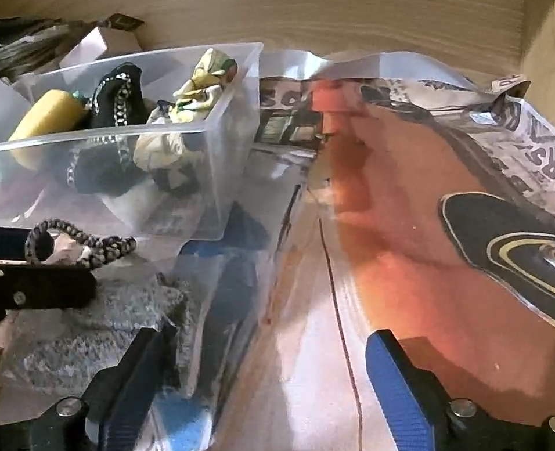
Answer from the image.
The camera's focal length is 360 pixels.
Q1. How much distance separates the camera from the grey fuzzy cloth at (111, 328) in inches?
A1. 5.1 inches.

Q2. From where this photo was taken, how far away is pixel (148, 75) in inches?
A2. 11.9 inches.

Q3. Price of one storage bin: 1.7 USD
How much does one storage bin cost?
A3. One storage bin costs 1.7 USD.

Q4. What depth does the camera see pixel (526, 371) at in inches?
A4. 4.4 inches.

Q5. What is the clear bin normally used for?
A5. Storing and holding small items

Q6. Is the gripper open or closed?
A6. It is open

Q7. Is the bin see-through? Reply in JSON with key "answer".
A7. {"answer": "yes"}

